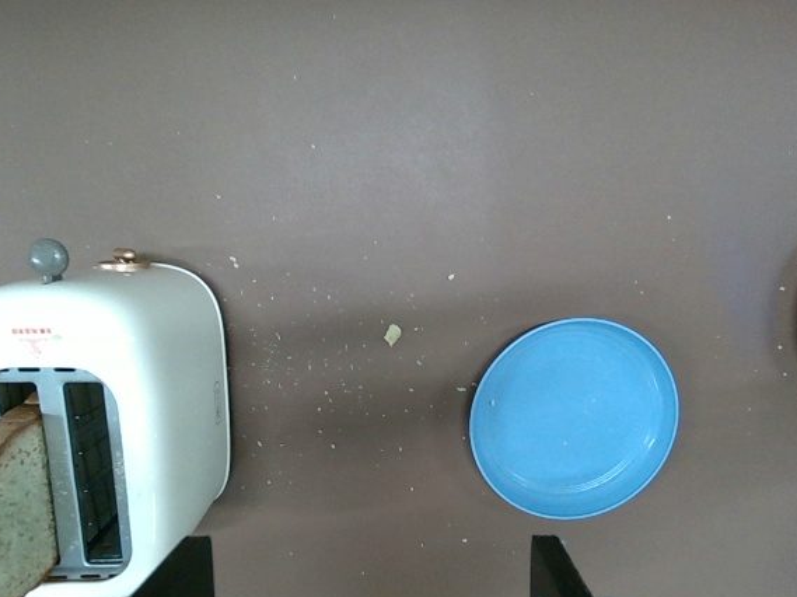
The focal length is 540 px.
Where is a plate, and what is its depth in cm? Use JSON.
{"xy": [576, 409], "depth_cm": 52.1}
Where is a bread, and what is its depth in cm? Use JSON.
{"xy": [6, 543], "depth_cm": 31.6}
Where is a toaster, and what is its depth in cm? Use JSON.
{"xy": [118, 342], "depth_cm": 33.5}
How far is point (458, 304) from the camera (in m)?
0.500
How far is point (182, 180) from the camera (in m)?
0.466
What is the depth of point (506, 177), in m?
0.478
